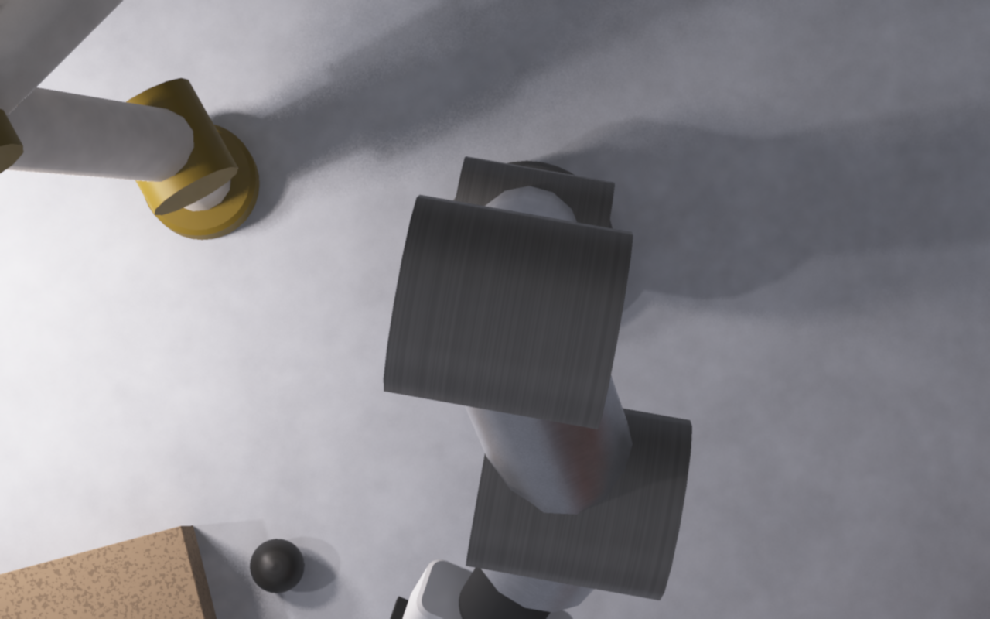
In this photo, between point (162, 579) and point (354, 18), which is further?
point (354, 18)

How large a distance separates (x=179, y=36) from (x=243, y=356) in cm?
26.6

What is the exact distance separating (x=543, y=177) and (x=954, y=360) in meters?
0.377

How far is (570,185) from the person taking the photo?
5.353 feet

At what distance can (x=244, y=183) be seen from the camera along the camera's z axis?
1.727 meters

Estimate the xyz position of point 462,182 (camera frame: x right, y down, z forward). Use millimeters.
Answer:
(-24, -95, 1620)

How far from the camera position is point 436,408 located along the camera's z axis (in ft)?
5.723

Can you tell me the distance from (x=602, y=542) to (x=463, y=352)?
17.8 cm

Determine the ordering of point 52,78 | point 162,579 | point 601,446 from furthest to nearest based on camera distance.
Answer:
point 52,78
point 162,579
point 601,446

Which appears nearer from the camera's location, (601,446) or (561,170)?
(601,446)

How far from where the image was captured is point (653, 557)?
123.2 centimetres

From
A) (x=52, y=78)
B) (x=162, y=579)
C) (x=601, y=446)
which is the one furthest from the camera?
(x=52, y=78)

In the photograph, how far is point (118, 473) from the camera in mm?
1739

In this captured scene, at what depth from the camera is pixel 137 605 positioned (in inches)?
65.42

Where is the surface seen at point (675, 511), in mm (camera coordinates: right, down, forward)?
(102, 113, 1226)

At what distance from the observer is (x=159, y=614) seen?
5.449 ft

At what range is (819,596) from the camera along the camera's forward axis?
5.675 feet

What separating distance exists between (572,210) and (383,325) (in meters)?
0.218

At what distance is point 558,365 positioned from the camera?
111.2cm

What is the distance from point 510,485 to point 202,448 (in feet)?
1.876

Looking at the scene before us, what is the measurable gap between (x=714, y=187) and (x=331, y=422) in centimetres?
36.2

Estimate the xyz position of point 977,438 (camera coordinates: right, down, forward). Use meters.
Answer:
(0.386, 0.103, 1.742)
